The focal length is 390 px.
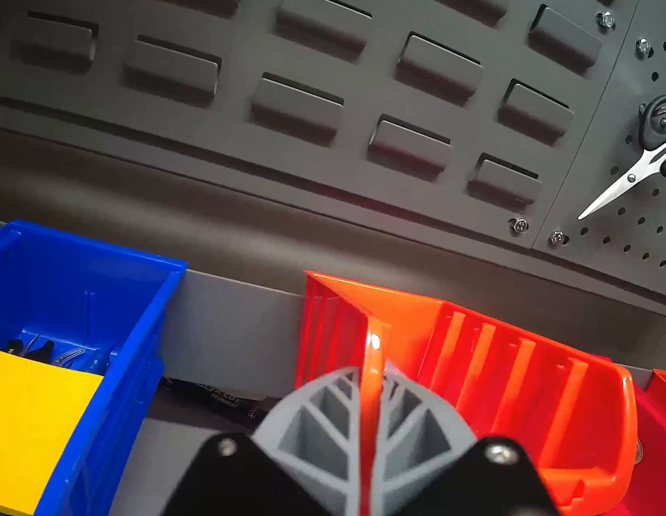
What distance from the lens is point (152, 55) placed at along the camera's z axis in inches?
8.16

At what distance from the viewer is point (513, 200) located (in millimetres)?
264

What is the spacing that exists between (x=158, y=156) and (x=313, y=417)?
205mm

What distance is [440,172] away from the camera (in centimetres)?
25.1

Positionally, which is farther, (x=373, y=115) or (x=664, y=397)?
(x=664, y=397)

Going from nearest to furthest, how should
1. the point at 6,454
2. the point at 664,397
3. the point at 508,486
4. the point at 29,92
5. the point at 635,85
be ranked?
the point at 508,486
the point at 6,454
the point at 29,92
the point at 635,85
the point at 664,397

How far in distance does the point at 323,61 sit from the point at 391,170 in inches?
3.03

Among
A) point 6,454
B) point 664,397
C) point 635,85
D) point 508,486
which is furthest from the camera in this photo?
point 664,397

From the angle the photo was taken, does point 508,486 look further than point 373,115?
No

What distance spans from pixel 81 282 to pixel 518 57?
29.8cm

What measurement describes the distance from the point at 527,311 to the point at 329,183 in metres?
0.324

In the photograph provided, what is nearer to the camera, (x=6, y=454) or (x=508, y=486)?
(x=508, y=486)

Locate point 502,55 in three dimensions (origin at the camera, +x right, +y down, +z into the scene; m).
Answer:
(0.104, -0.127, 0.225)

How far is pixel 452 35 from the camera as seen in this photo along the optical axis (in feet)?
0.718

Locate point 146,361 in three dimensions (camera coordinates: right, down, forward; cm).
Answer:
(-9.1, 5.0, 18.6)

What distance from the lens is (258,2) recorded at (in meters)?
0.204

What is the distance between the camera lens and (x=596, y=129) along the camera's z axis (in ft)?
0.813

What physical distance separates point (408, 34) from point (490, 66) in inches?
2.20

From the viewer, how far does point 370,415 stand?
107mm

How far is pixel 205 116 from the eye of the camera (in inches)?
8.90

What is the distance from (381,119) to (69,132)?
19.1 centimetres

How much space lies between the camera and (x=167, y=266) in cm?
22.4

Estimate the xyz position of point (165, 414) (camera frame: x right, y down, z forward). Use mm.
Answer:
(-143, 131, 320)
